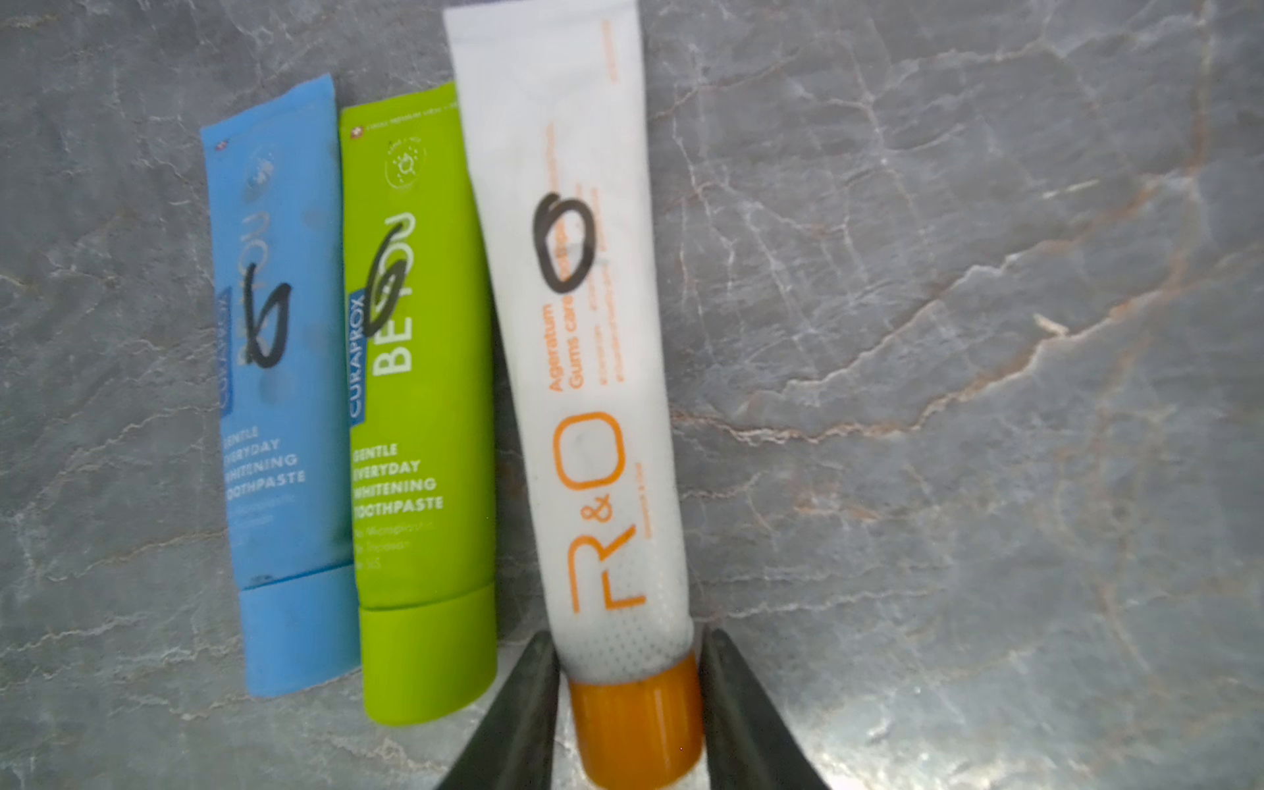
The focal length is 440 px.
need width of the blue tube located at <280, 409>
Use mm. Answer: about 32 mm
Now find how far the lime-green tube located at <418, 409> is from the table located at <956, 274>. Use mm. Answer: about 131 mm
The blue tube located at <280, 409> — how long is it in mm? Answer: about 150 mm
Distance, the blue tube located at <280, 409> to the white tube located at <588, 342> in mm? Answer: about 79 mm
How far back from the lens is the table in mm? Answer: about 107 mm
